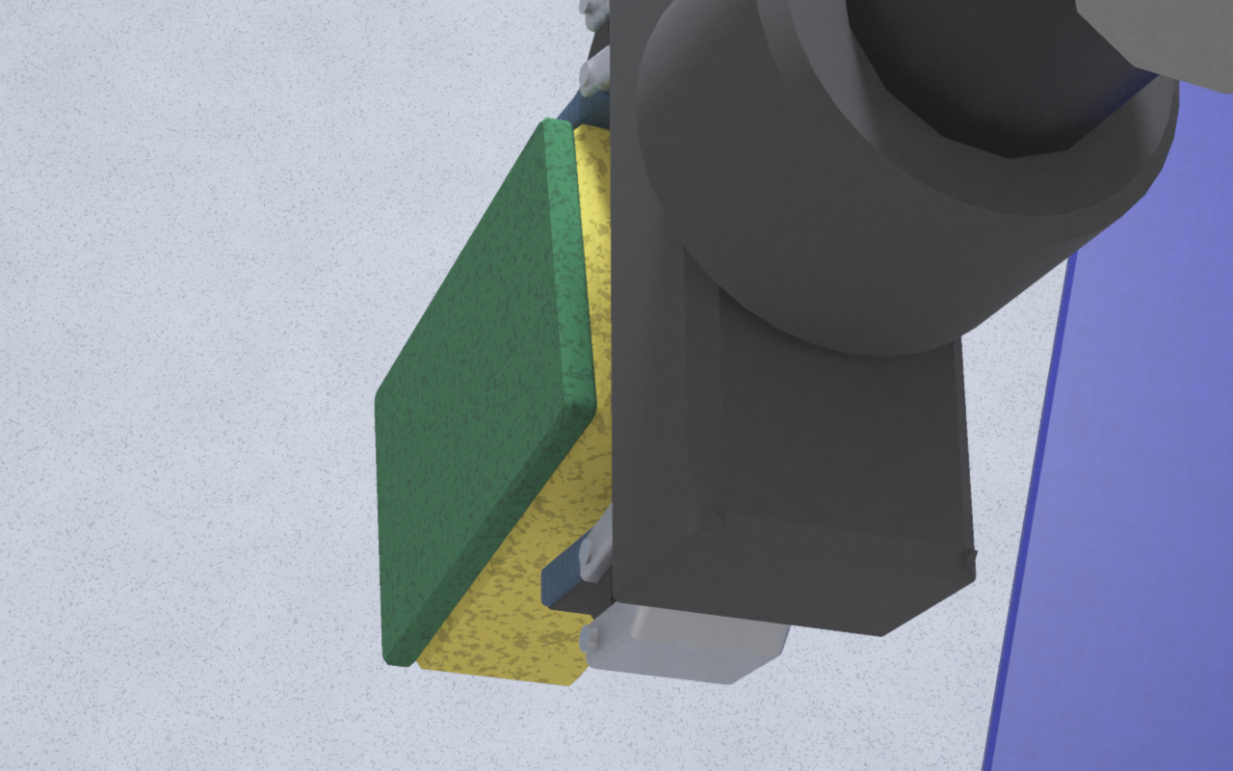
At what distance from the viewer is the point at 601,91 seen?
47.9cm

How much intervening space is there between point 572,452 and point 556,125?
2.42 inches

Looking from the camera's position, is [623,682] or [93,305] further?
[93,305]

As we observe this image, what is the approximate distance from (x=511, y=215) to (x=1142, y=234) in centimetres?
41.2

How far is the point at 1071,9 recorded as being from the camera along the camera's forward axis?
13.23 inches

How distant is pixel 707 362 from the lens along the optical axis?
395 millimetres

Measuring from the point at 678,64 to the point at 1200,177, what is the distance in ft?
1.689

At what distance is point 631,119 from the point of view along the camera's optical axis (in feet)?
1.417

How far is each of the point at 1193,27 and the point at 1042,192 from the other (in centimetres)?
5.8

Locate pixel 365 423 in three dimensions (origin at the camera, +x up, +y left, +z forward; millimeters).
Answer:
(-24, 161, 1718)

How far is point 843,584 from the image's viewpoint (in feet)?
1.317

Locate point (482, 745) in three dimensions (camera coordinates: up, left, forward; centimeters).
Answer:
(-21.4, 8.0, 159.6)

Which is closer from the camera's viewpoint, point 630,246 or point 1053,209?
point 1053,209

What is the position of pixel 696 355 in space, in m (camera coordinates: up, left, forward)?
(0.004, -0.012, 0.396)

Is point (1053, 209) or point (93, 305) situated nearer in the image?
point (1053, 209)

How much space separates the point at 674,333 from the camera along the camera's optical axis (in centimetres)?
40.1

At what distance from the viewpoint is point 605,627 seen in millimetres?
436

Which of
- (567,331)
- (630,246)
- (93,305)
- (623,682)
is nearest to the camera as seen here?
(630,246)

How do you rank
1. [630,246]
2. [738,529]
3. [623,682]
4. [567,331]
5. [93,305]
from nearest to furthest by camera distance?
[738,529]
[630,246]
[567,331]
[623,682]
[93,305]

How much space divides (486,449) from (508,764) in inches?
44.33

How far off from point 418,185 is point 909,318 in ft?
4.748

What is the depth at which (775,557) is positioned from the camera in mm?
390

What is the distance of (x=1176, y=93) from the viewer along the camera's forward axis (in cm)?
38.7
